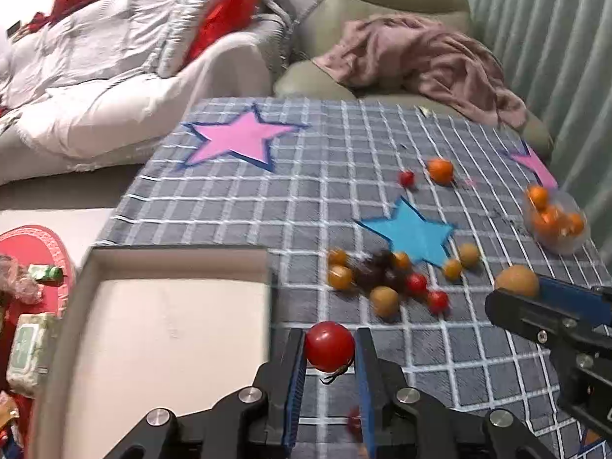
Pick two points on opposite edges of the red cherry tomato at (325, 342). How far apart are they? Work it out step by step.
Real size ≈ 2.0 cm
Endpoints: (312, 326), (344, 365)
Size in the image = sqrt((344 - 312)^2 + (365 - 326)^2) = 50 px
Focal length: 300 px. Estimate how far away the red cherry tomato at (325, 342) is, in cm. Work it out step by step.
Distance = focal length * real size / size in the image = 300 * 2.0 / 50 = 12.0 cm
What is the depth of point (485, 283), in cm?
31.2
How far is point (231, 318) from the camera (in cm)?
25.8
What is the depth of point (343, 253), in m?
0.30
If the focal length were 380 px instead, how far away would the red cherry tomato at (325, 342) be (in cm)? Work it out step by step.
Distance = focal length * real size / size in the image = 380 * 2.0 / 50 = 15.2 cm
